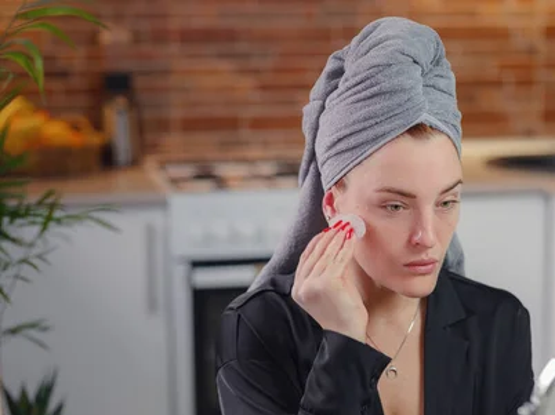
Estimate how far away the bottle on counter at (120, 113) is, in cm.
452.0
